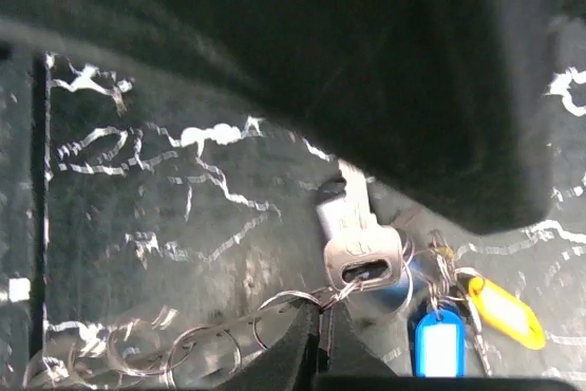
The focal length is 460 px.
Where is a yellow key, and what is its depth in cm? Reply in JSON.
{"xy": [506, 314], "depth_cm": 20.9}
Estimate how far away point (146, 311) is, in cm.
22.3
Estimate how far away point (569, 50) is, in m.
0.216
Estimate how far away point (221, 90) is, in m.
0.047
